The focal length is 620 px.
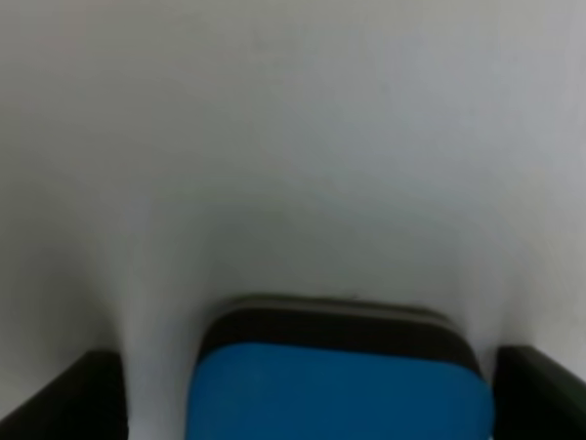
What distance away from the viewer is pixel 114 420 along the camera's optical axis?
0.12m

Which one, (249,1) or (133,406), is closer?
(249,1)

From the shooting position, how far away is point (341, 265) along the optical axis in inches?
4.14

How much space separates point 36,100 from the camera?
0.10m

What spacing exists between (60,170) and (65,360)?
3.7 cm

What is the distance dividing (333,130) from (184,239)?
3.1 cm

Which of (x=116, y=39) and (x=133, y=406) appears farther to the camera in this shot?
(x=133, y=406)

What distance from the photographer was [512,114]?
0.10 meters

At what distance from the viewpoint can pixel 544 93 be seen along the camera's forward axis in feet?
0.31

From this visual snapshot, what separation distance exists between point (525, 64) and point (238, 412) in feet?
0.23

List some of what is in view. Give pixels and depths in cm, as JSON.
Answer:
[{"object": "eraser block", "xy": [336, 399], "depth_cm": 9.8}]

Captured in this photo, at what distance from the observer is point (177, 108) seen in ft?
0.32

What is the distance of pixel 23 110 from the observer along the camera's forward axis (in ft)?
0.32

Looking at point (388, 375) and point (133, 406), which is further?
point (133, 406)

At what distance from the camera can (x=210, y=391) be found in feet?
0.33

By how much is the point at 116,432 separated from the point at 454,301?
67 millimetres

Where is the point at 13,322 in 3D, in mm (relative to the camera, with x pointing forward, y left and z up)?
(112, 50, -18)

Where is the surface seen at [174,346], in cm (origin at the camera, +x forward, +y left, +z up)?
(11.3, 2.1, -2.3)
